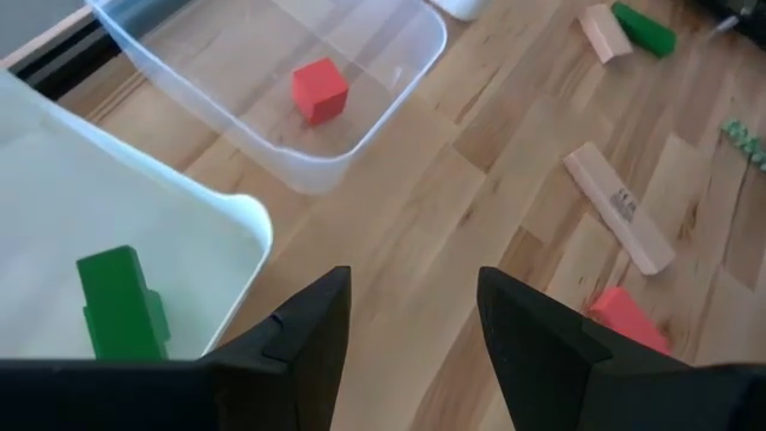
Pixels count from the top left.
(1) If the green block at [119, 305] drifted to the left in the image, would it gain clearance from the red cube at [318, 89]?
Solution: Yes
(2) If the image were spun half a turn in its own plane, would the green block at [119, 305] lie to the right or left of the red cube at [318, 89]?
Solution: Right
